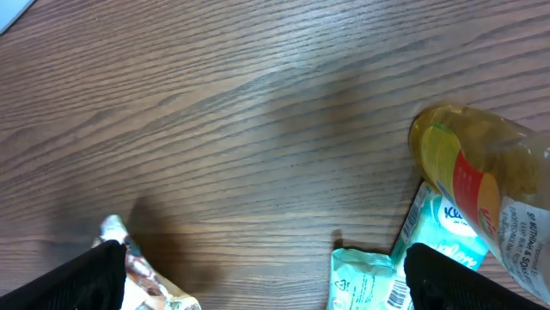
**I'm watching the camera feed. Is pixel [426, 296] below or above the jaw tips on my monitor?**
In the image, pixel [426, 296] is below the jaw tips.

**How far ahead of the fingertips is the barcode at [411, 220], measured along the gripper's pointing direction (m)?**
To be level with the barcode at [411, 220], the gripper must still advance 0.105 m.

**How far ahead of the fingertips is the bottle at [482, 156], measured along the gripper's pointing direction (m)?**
To be level with the bottle at [482, 156], the gripper must still advance 0.039 m.

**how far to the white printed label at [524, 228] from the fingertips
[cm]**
Right now, the white printed label at [524, 228] is 8.3 cm from the gripper tips.

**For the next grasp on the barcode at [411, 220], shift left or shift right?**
Compared with the jaws, the barcode at [411, 220] is off to the right.

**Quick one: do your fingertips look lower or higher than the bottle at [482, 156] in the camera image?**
In the camera image, the fingertips appear lower than the bottle at [482, 156].

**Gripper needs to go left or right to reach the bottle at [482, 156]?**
From the hand's current position, the bottle at [482, 156] is to the right.

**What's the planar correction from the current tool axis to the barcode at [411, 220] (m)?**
The in-plane displacement from the gripper axis to the barcode at [411, 220] amounts to 0.108 m right and 0.066 m down.

